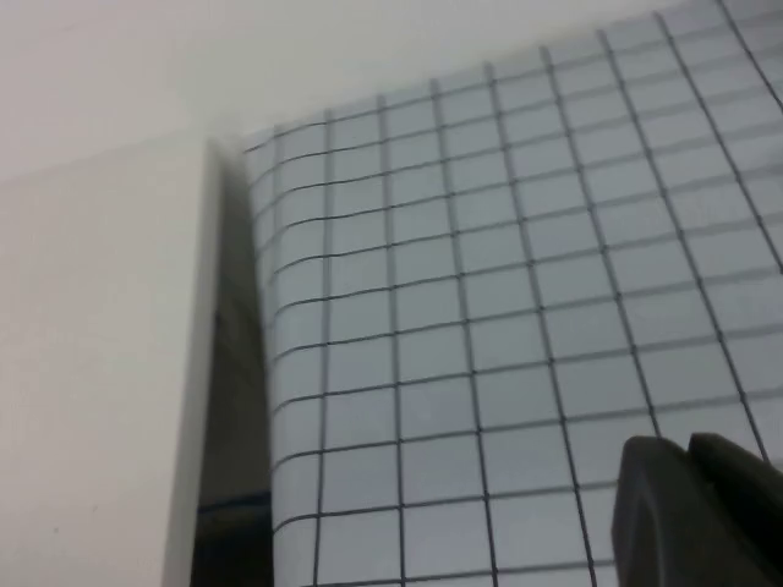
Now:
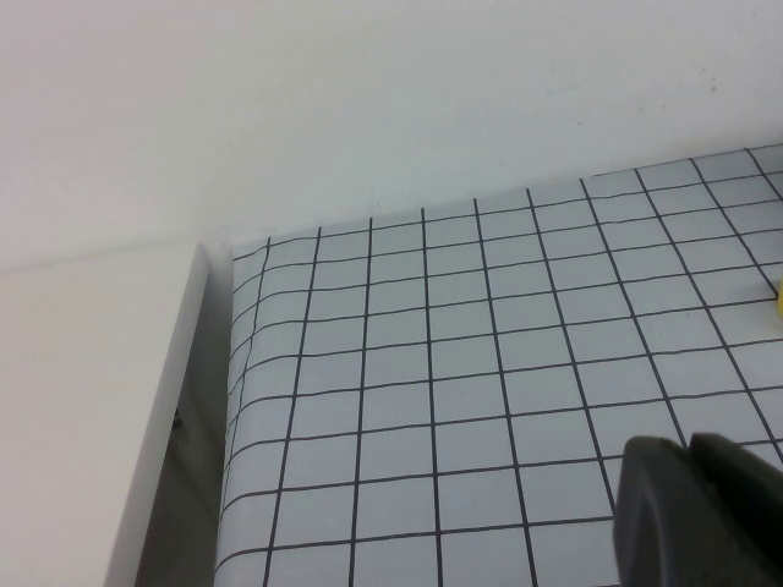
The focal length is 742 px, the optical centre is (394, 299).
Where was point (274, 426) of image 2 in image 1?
[309, 330]
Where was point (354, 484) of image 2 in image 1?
[393, 386]
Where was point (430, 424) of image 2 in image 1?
[462, 322]
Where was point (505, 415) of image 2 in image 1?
[537, 308]
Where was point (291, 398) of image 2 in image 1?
[322, 301]
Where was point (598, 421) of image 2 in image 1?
[630, 307]
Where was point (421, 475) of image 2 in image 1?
[458, 374]
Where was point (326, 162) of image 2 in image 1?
[326, 41]
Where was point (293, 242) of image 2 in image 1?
[301, 130]
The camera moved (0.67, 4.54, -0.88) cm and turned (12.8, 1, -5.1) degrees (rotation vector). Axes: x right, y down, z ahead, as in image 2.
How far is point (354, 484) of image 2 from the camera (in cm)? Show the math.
In image 1: (393, 386)
Lens distortion: small
Corrected for the turn = (393, 386) rotated by (-12.8, -1, 5.1) degrees = (364, 560)
Disparity in y = 560 - 484 = 76 px
Pixels from centre = 560 - 299 = 261 px
Depth = (focal length * move down - pixels from centre * move ahead) / disparity = (742 * 4.54 - 261 * (-0.88)) / 76 = (3368.68 - (-229.68)) / 76 = 3598.36 / 76 = 47.3 cm
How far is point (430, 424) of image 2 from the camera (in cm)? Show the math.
In image 1: (462, 322)
Lens distortion: small
Corrected for the turn = (462, 322) rotated by (-12.8, -1, 5.1) degrees = (441, 497)
Disparity in y = 497 - 424 = 73 px
Pixels from centre = 497 - 299 = 198 px
Depth = (focal length * move down - pixels from centre * move ahead) / disparity = (742 * 4.54 - 198 * (-0.88)) / 73 = (3368.68 - (-174.24)) / 73 = 3542.92 / 73 = 48.5 cm
